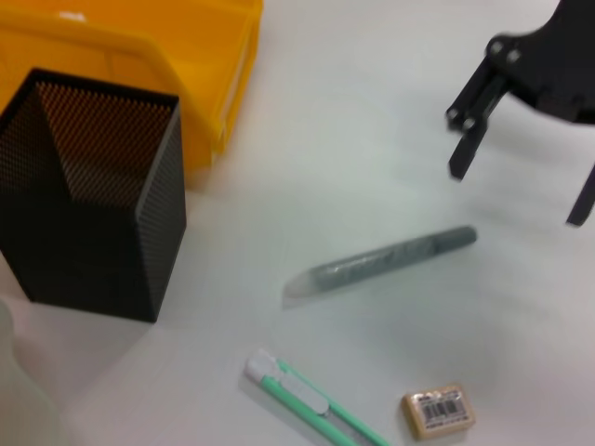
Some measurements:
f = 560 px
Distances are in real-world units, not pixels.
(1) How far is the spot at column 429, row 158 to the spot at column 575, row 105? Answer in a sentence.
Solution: The spot at column 429, row 158 and the spot at column 575, row 105 are 18 cm apart.
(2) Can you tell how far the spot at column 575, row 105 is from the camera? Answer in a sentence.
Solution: Along the camera's viewing axis, the spot at column 575, row 105 is 24 cm out.
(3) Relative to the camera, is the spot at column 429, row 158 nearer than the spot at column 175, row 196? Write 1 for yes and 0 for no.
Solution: 0
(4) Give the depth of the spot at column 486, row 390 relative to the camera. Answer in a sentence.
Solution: From the viewpoint of this photo, the spot at column 486, row 390 is 32 cm away.
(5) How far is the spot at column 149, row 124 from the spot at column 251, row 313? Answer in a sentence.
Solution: The direct distance between the spot at column 149, row 124 and the spot at column 251, row 313 works out to 12 cm.
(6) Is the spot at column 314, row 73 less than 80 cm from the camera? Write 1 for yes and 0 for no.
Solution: 1
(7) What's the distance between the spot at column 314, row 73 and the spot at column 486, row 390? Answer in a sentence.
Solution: The distance from the spot at column 314, row 73 to the spot at column 486, row 390 is 27 cm.
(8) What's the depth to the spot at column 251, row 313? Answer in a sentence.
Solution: The photo places the spot at column 251, row 313 at a depth of 33 cm.
